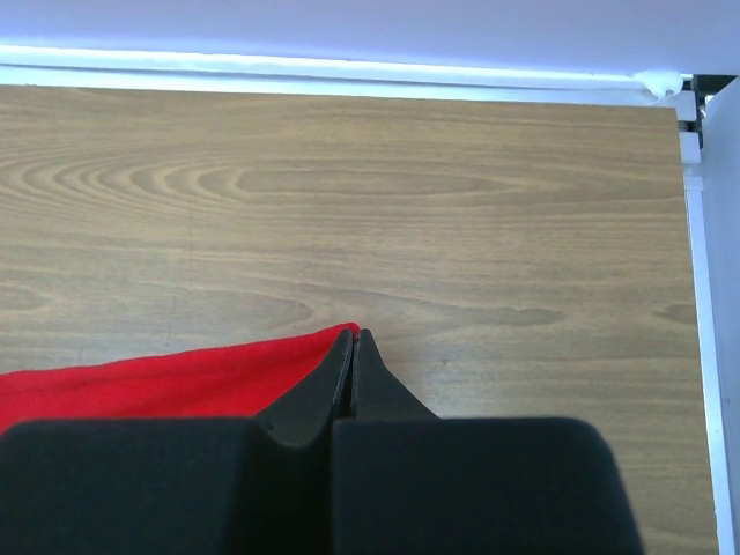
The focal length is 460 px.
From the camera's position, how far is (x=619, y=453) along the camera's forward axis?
0.227 meters

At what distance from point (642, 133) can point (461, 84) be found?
0.111 meters

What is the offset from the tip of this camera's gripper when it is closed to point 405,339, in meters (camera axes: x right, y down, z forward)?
(0.023, 0.012, 0.094)

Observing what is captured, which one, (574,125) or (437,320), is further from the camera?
(574,125)

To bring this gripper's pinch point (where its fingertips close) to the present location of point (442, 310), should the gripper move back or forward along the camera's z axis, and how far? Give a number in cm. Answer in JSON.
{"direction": "forward", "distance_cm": 9.7}

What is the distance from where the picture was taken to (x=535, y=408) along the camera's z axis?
0.233 meters

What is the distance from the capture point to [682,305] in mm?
243

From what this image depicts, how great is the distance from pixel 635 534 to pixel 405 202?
0.783 ft

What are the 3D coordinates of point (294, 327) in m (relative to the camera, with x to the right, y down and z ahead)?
(-0.043, 0.026, 0.246)

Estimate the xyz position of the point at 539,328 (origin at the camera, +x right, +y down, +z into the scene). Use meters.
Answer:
(0.089, 0.026, 0.242)

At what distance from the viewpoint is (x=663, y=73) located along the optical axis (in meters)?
0.281

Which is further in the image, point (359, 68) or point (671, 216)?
point (359, 68)

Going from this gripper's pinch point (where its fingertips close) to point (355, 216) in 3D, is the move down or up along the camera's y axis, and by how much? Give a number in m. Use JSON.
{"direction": "up", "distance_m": 0.056}

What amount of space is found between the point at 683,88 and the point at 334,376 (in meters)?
0.313

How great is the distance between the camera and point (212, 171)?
26.8 cm

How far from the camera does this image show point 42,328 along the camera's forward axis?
25.0 cm

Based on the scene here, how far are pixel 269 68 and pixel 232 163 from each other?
0.227 feet

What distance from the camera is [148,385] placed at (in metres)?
0.237

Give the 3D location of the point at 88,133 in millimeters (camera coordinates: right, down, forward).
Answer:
(-175, -90, 277)

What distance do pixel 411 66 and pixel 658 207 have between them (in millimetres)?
170

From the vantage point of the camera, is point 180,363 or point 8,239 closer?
point 180,363

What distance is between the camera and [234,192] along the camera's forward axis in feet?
0.869

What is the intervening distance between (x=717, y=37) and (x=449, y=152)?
163 mm

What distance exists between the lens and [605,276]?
0.247 metres

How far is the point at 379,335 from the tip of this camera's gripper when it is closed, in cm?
9.6
